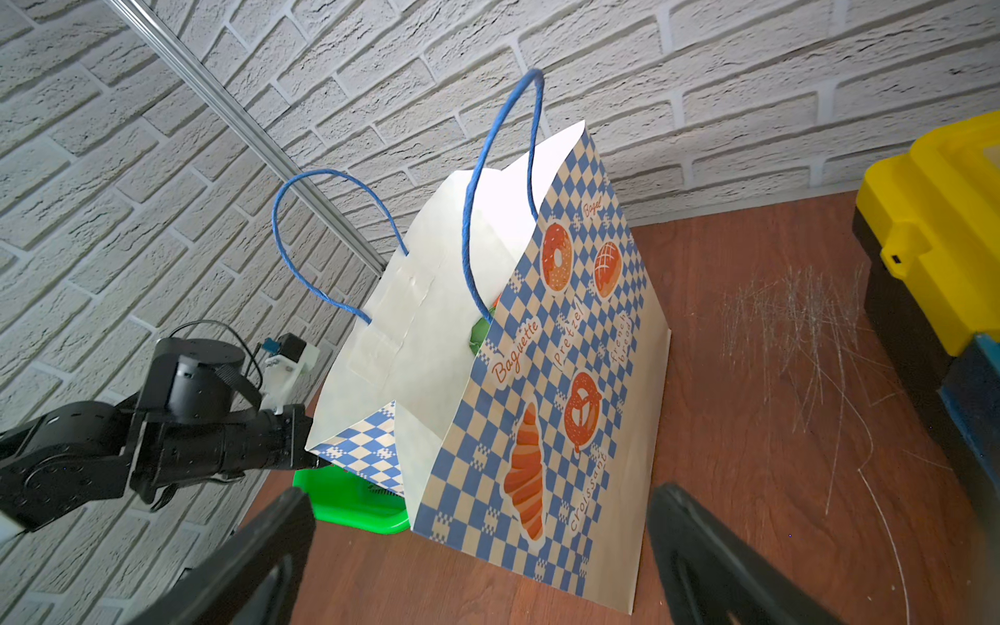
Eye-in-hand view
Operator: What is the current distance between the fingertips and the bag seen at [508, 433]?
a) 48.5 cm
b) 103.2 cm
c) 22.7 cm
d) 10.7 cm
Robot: d
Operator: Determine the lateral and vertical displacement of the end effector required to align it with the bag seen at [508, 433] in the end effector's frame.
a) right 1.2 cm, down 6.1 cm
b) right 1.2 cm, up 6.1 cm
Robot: a
